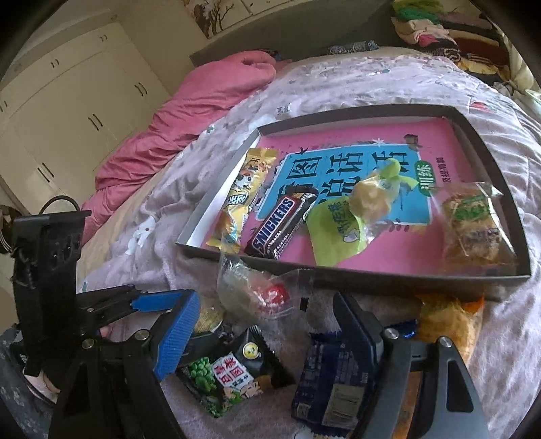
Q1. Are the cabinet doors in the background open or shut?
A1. The cabinet doors are shut.

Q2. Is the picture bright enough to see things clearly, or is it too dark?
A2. Bright enough to see clearly

Q3. Which of the black pea packet near (233, 378) or the pink quilt near (189, 111) is the shorter distance from the camera? Answer in a sentence.
A3. The black pea packet is nearer.

Q4. How far away does the dark blue packet near (331, 382) sit from the point where this was shot? Tell me briefly.
A4. Approximately 8.7 cm.

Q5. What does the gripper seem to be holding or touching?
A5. Apparently a clear plastic bag with something reddish inside

Q6. Tell me if pixel (250, 117) is nearer to the camera than 90 cm. Answer yes or no.
A6. Yes

Q7. is pixel (183, 343) further away than 19 cm from cam
Answer yes or no.
A7. No

